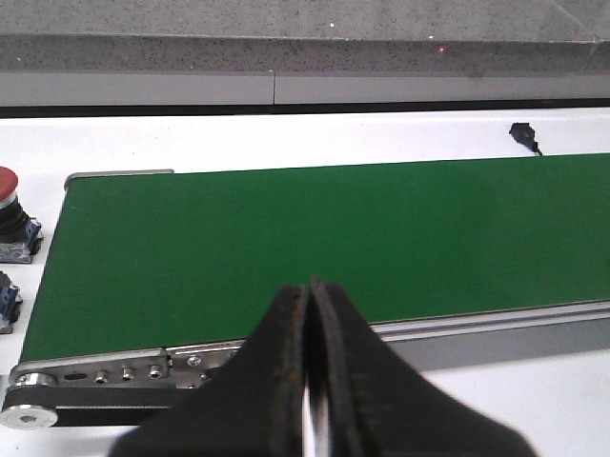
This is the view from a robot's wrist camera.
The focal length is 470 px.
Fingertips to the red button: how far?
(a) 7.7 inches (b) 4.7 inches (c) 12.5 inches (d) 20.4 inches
c
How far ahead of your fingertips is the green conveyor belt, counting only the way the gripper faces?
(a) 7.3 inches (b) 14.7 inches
a
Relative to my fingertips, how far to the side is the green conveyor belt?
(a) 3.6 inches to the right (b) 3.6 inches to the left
b
